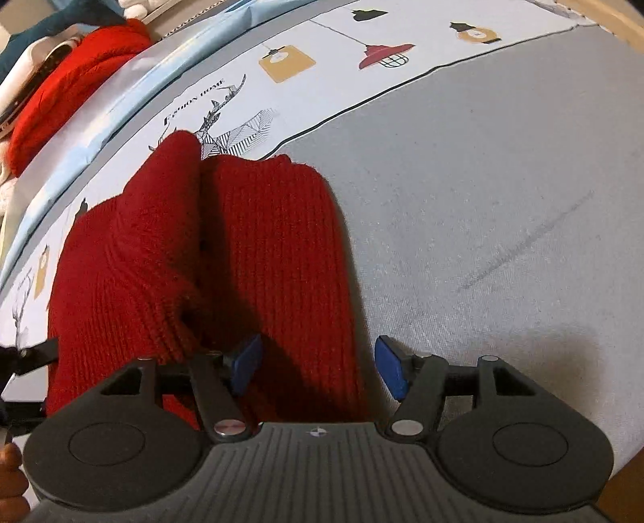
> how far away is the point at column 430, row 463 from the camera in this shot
4.6 centimetres
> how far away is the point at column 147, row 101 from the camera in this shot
50.9 centimetres
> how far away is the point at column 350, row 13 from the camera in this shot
37.0 centimetres
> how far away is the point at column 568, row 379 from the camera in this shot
12.1 centimetres
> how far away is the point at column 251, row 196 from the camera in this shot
19.7 centimetres
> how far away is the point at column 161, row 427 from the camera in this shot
5.2 centimetres
